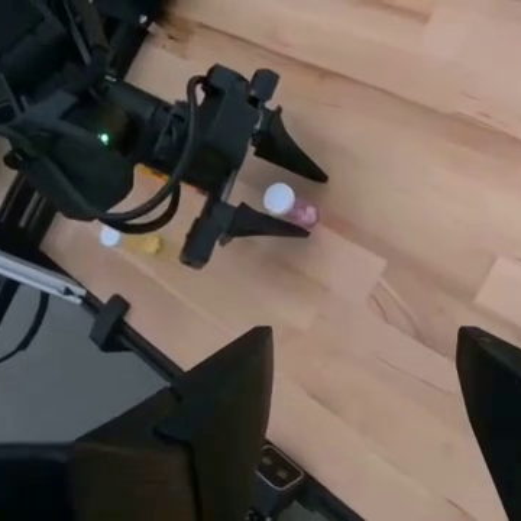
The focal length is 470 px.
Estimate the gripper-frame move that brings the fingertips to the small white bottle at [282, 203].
Left by 1.8 inches, down by 1.3 inches, forward by 11.3 inches.

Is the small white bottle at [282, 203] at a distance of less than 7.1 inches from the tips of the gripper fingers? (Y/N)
N.

